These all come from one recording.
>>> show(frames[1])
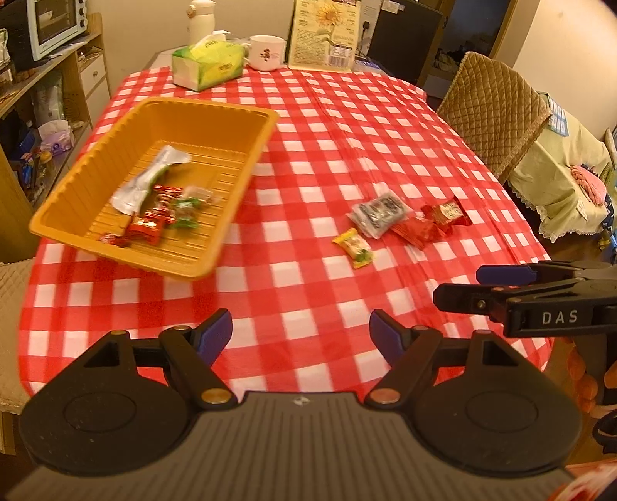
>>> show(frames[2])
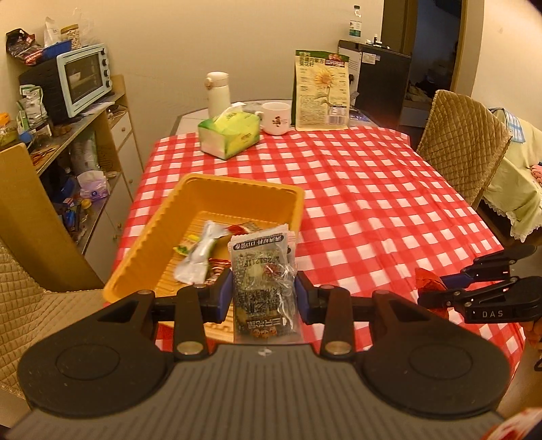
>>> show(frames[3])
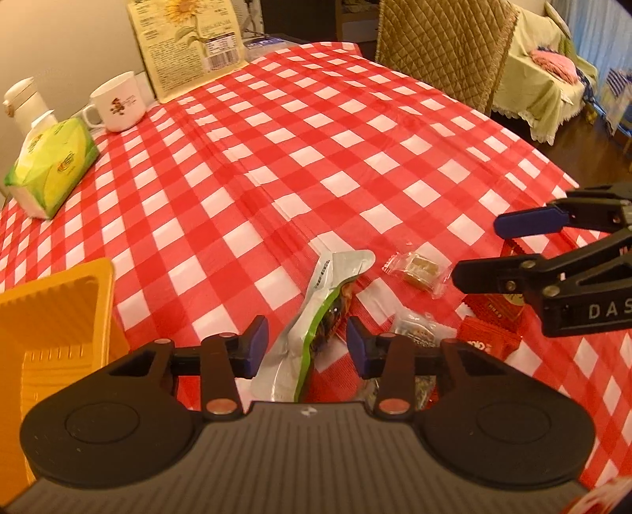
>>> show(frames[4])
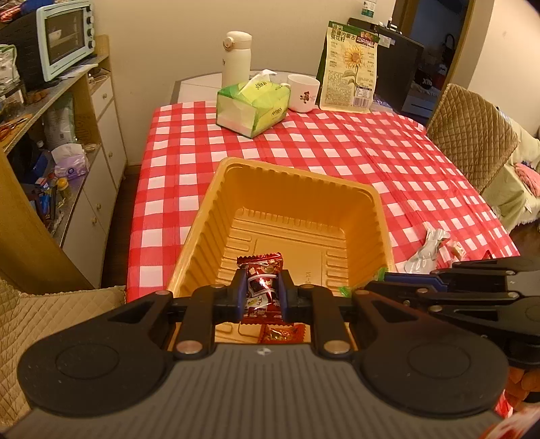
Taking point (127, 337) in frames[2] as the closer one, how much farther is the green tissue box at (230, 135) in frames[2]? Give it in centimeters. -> Approx. 51.1 centimeters
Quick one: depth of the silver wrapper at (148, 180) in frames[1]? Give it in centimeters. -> Approx. 29.9 centimeters
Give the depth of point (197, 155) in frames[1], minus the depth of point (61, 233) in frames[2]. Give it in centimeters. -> -25.4 centimeters
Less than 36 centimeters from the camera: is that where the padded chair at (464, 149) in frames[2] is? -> No
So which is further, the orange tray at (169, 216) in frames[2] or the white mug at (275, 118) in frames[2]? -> The white mug
